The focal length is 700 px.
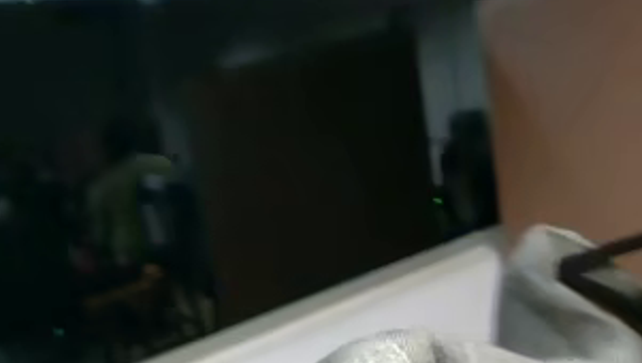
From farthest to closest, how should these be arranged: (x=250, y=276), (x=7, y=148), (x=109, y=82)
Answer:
(x=250, y=276) → (x=109, y=82) → (x=7, y=148)

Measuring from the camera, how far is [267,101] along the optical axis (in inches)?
38.93

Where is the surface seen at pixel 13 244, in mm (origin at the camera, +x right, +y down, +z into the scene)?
(-350, 71, 764)

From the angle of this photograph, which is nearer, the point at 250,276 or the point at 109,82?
the point at 109,82

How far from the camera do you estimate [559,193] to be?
0.943 meters

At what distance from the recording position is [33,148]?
789 millimetres

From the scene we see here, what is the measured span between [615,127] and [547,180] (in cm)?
11.4

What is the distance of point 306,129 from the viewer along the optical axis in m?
1.026

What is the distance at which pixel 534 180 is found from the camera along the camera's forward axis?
0.968 m

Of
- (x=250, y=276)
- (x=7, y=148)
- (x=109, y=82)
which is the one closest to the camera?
(x=7, y=148)

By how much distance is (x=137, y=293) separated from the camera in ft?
2.787

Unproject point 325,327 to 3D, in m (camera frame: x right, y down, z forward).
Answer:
(0.005, 0.203, 0.951)

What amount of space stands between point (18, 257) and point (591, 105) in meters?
0.718

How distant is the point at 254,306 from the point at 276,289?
42 millimetres

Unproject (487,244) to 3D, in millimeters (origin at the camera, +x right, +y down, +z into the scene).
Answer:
(265, 103, 1126)

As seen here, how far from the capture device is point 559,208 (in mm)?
946

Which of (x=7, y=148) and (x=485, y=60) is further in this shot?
(x=485, y=60)

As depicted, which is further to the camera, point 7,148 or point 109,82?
point 109,82

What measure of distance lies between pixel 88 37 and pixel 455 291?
2.123ft

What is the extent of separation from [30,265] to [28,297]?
37 mm

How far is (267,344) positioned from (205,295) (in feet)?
0.344

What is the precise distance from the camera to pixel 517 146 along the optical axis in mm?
980

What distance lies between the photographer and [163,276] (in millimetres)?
872
